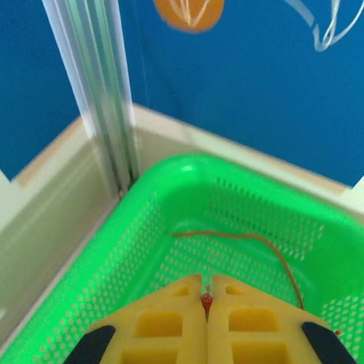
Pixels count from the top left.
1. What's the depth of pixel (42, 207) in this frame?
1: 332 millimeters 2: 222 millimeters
1: 332 millimeters
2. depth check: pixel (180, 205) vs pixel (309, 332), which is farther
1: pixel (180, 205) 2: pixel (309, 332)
1: pixel (180, 205)
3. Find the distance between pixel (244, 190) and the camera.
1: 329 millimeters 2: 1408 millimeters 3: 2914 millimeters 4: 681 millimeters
1: 329 millimeters
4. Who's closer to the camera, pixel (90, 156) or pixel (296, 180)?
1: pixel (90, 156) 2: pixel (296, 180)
2: pixel (296, 180)
